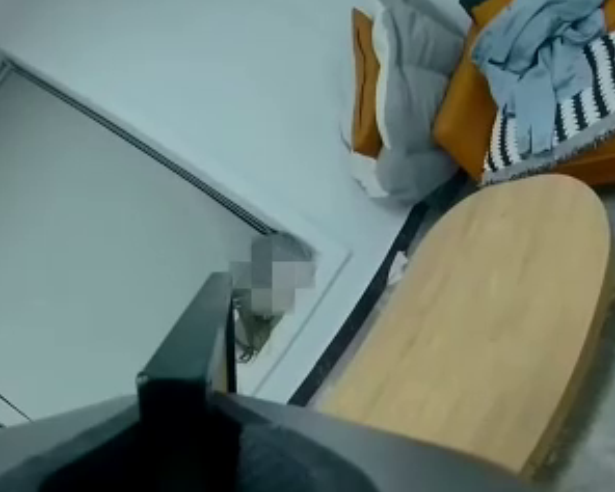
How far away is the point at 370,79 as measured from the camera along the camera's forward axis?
1.046 m

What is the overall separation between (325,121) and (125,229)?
3.854ft

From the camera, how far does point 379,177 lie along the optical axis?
1.222 m

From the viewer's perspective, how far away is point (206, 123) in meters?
1.380

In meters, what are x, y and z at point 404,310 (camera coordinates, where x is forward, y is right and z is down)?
(0.786, 0.234, 0.151)

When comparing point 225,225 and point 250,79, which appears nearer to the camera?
point 250,79

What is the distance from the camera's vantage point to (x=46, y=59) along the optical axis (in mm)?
1087

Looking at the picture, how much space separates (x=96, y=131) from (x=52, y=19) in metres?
0.703

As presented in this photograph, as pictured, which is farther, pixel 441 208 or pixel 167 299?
pixel 441 208

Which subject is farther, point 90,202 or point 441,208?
point 441,208

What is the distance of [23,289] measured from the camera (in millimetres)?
1221

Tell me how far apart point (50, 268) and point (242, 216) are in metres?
1.100

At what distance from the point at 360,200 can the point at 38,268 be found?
1.746 metres

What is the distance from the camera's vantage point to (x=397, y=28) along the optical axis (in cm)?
93.2

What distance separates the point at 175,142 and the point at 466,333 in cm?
132.4

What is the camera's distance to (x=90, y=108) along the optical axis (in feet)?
4.382

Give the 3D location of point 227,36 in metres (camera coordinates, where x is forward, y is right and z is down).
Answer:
(1.398, -0.334, -1.068)

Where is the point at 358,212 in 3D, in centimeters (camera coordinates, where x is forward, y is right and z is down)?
(164.1, 25.5, -16.3)

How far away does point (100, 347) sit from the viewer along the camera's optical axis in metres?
1.389

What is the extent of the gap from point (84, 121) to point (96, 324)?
45.60 inches

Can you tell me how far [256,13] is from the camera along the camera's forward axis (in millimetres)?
1438
